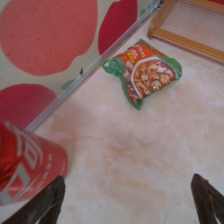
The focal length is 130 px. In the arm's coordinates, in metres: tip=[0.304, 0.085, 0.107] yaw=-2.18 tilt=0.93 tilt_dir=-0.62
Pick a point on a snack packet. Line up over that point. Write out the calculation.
Snack packet: pixel (144, 71)
Going straight down, the gripper lands at: (125, 179)
Gap right in the picture ≈ 0.037 m
Gap up in the picture ≈ 0.172 m
Picture right, in the arm's axes = (cos(yaw), sin(yaw)) = (cos(-2.18), sin(-2.18)) = (-0.572, -0.820)
Picture up, in the arm's axes = (-sin(yaw), cos(yaw)) = (0.820, -0.572)
Move = gap right · picture right + gap up · picture up = 0.037 · (-0.572, -0.820) + 0.172 · (0.820, -0.572) = (0.120, -0.129) m
Goal = tip + move = (0.304, 0.085) + (0.120, -0.129) = (0.424, -0.044) m
Distance to move = √(0.120² + (-0.129)²) = 0.176 m
Lined up before moving (within 0.02 m)? 0.176 ≥ 0.02, so no
